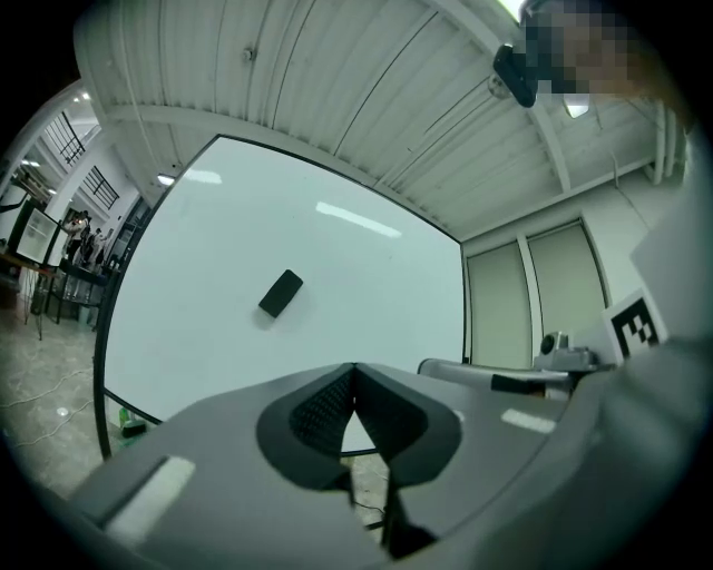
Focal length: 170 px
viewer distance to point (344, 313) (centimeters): 41.8
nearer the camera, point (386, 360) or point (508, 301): point (386, 360)
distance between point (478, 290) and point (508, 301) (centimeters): 41.9
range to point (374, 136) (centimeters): 119.7
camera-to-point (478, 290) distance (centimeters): 191.7
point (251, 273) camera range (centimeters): 34.4
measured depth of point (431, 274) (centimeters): 59.1
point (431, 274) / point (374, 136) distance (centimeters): 140.9
